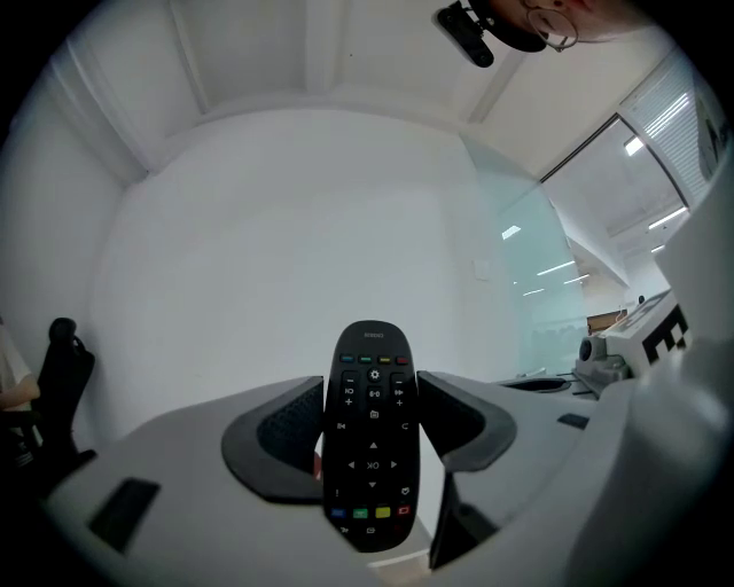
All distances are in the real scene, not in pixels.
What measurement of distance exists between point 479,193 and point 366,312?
32.67 inches

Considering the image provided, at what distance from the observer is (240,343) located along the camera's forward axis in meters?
0.442

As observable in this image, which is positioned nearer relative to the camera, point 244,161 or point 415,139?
point 244,161

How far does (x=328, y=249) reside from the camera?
555 millimetres

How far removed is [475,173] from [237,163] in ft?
3.924

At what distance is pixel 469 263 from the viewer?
62.5cm

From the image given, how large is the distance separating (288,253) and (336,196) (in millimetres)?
291

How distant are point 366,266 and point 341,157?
555 millimetres

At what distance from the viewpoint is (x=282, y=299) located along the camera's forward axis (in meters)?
0.494

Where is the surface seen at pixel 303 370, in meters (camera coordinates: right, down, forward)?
(-0.188, 0.226, 0.457)

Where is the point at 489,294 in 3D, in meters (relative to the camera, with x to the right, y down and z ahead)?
(0.477, 0.006, 0.605)

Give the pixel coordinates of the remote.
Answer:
[371, 448]

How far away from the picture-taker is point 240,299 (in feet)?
1.545

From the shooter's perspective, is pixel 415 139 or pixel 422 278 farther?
pixel 415 139

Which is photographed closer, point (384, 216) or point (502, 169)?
point (384, 216)

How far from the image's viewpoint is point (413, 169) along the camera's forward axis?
2.332 ft

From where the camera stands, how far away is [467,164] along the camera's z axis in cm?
76.4

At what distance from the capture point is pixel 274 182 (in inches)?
23.07
